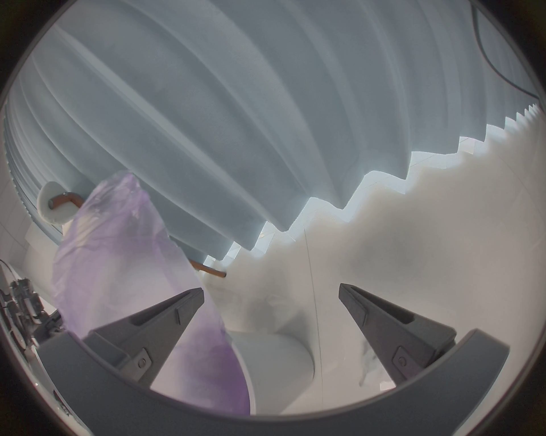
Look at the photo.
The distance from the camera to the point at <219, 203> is 43.9 cm.
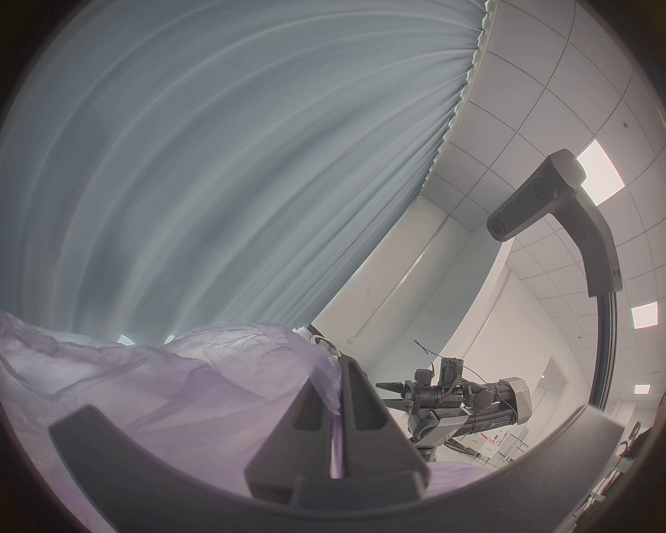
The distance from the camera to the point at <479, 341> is 193.4 cm.
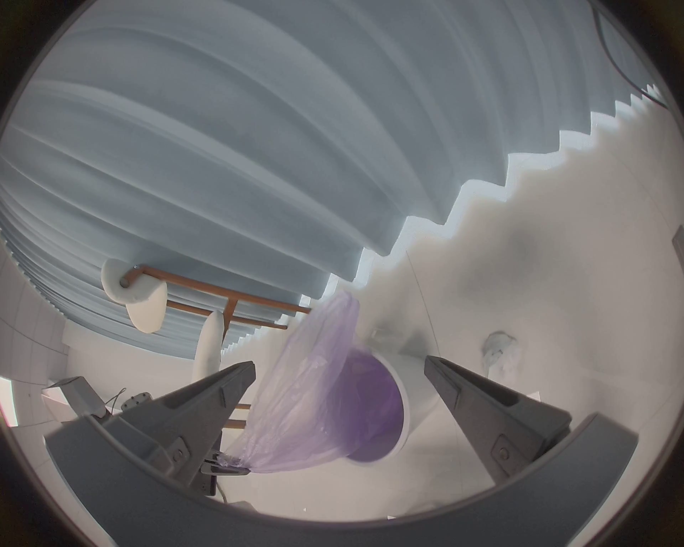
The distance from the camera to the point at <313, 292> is 76.1 cm.
